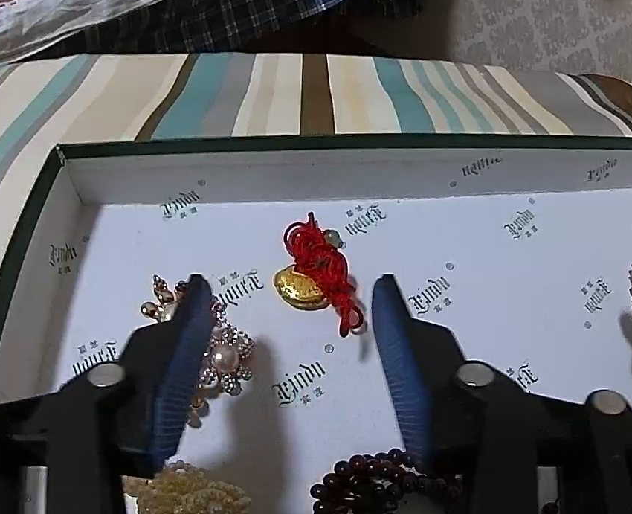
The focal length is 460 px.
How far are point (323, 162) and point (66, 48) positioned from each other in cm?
36.3

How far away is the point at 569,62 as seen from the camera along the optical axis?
2.312 ft

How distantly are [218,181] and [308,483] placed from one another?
11.9 cm

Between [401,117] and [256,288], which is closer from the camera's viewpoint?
[256,288]

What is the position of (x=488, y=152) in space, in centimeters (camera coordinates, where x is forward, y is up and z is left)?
(18.0, 4.2, -7.3)

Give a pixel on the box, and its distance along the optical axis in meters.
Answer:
(367, 155), 0.176 meters

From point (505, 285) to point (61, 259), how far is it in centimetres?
17.9

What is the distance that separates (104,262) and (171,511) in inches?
4.08

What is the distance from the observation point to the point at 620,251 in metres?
0.186

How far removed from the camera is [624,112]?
26.0cm

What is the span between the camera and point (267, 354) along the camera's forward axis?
0.157 m

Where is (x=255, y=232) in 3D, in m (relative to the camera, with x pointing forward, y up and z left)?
(0.184, 0.010, 0.024)

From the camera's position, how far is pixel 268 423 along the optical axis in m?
0.144

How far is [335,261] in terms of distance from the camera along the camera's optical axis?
167mm

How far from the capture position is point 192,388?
95mm

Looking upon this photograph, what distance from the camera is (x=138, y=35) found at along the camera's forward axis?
0.439 metres

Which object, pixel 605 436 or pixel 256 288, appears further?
pixel 256 288
